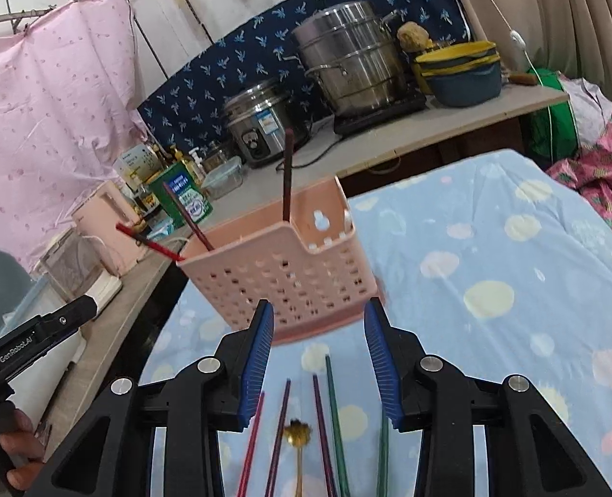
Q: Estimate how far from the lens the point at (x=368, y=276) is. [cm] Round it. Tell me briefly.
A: The point at (x=368, y=276) lies at roughly 31 cm from the camera.
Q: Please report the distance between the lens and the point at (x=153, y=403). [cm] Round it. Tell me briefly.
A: Measured from the camera, the point at (x=153, y=403) is 7 cm away.
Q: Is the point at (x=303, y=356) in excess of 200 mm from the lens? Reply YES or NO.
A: YES.
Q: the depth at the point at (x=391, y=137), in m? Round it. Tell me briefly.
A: From where the picture was taken, the point at (x=391, y=137) is about 0.67 m away.
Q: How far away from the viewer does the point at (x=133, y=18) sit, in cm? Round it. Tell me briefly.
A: The z-distance from the camera to the point at (x=133, y=18) is 94 cm.
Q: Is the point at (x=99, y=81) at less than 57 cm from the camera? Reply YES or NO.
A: NO.
